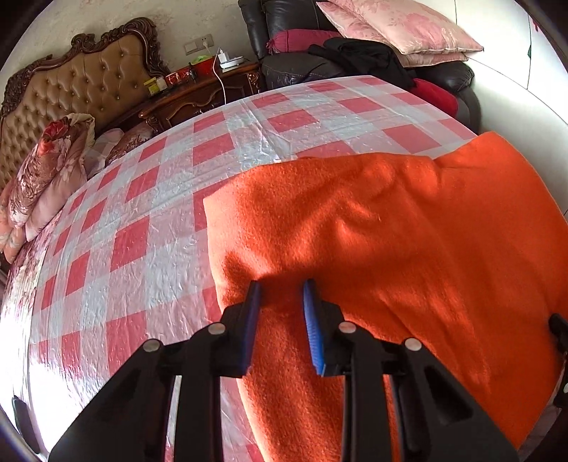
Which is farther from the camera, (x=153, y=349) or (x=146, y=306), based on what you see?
(x=146, y=306)

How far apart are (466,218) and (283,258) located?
0.12 metres

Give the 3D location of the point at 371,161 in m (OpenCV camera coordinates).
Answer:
(0.054, -0.044, 0.121)

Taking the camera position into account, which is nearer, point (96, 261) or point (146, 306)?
point (146, 306)

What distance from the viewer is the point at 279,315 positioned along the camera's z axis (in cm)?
10.4

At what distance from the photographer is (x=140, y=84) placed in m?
0.82

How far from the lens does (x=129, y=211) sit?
8.74 inches

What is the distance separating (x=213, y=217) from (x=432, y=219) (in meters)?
0.13

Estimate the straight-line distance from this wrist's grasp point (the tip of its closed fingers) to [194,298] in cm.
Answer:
6.3

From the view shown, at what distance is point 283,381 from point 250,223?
3.12 inches

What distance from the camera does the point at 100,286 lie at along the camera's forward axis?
164 millimetres

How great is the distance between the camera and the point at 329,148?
0.691 feet

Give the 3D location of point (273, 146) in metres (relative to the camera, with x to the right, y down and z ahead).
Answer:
(-0.010, -0.097, 0.231)

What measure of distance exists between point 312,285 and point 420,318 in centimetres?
5.8

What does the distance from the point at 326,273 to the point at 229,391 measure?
89 millimetres

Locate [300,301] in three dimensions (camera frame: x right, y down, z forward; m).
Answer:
(0.009, 0.033, 0.106)

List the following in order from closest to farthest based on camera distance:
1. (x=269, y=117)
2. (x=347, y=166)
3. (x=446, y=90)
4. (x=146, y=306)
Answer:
(x=347, y=166) < (x=146, y=306) < (x=269, y=117) < (x=446, y=90)

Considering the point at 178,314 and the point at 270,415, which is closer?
the point at 270,415

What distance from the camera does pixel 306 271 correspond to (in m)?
0.10

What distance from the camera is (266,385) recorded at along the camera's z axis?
8.9 cm

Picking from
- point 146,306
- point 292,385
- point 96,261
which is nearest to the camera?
point 292,385

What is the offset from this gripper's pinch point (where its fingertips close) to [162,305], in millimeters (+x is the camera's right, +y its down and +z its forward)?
(-90, 18, 12)

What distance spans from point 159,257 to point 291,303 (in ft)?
0.42

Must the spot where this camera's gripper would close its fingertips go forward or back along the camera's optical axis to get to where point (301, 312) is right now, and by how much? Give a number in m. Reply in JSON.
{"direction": "back", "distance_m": 0.027}

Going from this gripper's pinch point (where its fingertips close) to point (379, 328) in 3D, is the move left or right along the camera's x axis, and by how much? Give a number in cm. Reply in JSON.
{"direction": "right", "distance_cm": 4.6}

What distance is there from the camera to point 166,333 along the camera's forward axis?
0.13 metres

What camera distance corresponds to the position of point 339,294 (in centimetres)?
10.3
